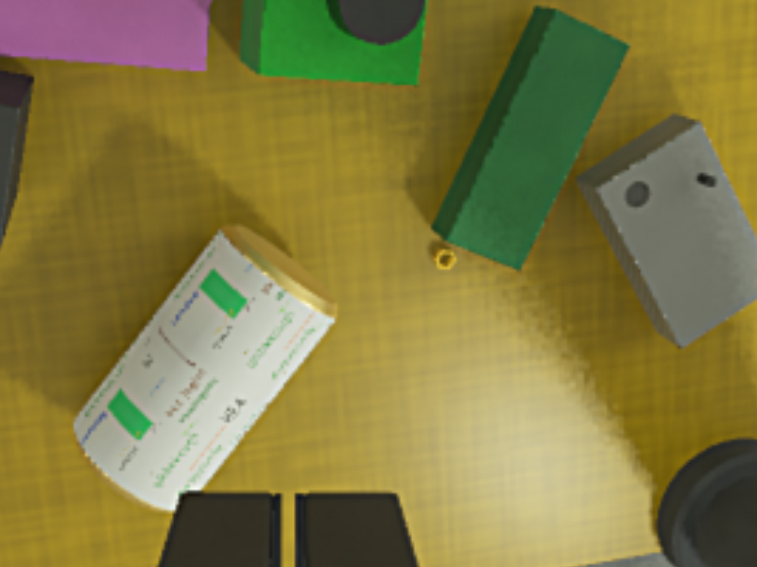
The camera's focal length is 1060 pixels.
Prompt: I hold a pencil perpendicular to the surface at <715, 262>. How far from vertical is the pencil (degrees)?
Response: ~0 deg.

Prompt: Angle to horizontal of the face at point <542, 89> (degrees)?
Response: ~0 deg.

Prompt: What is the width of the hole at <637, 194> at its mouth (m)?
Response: ~0.013 m.

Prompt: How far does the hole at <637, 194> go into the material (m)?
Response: ~0.006 m.

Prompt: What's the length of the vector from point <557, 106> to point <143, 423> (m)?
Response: ~0.238 m.

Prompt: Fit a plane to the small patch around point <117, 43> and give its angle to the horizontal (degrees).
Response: ~0 deg.

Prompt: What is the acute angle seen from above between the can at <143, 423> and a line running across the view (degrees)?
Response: ~50 deg.

